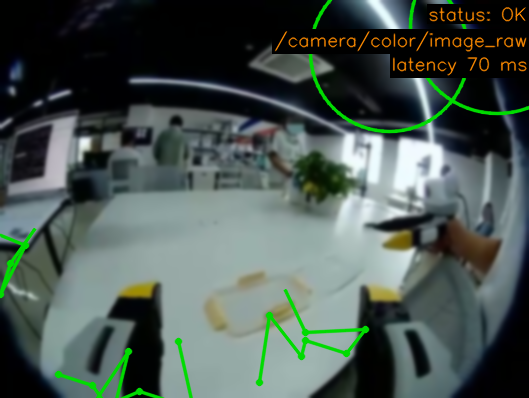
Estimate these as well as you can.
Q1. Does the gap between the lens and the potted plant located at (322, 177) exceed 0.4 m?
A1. yes

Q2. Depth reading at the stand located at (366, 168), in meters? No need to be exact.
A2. ~2.0 m

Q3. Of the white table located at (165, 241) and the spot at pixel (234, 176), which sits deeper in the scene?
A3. the spot at pixel (234, 176)

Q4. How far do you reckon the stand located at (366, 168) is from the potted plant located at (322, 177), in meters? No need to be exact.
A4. ~1.7 m

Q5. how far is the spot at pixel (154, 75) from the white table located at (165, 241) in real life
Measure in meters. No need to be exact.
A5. ~4.5 m

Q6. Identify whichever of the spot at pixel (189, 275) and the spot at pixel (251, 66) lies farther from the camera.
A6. the spot at pixel (251, 66)

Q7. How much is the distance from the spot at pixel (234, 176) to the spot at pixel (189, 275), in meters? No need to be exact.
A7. ~2.8 m

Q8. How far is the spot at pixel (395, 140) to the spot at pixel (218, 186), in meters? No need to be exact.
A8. ~5.4 m

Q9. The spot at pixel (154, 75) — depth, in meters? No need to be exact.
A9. ~2.7 m

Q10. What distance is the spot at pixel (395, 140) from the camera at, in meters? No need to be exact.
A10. ~4.0 m

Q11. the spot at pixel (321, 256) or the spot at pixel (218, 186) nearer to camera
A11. the spot at pixel (321, 256)

